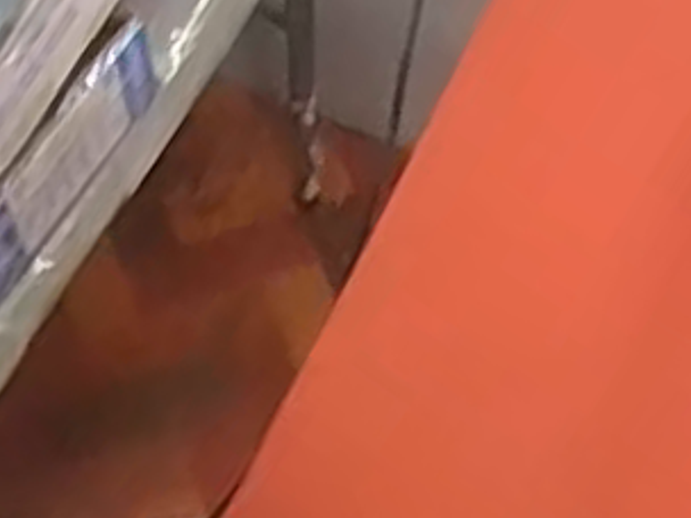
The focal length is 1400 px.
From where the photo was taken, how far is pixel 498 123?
61.0cm

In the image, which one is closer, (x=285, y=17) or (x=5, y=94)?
(x=5, y=94)

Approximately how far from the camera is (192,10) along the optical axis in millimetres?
812

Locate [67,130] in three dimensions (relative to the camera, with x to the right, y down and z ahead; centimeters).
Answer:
(-13.9, -6.4, 68.9)

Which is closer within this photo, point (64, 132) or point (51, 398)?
point (64, 132)

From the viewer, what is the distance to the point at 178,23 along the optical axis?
0.803m

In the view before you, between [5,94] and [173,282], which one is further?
[173,282]

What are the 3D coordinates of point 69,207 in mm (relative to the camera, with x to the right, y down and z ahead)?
(-149, -27, 744)

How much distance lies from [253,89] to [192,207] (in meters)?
0.188

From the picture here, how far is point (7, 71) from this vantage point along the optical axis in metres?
0.621

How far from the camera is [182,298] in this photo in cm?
161.4

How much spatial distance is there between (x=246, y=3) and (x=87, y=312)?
75.8cm

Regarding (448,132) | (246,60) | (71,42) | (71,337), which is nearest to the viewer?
(448,132)

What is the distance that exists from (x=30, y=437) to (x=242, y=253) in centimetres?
36.7

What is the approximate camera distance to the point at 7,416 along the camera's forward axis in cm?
141.6

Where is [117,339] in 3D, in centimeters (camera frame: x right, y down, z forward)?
(-25.4, 9.0, 154.3)

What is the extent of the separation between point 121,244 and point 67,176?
0.880 meters

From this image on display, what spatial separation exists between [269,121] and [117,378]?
0.406 meters

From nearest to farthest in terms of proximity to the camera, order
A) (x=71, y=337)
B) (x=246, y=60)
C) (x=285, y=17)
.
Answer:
1. (x=285, y=17)
2. (x=71, y=337)
3. (x=246, y=60)

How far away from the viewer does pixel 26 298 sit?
0.737 m

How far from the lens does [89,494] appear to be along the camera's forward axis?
141.9cm

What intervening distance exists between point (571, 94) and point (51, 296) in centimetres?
30.7

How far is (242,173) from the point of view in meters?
1.712
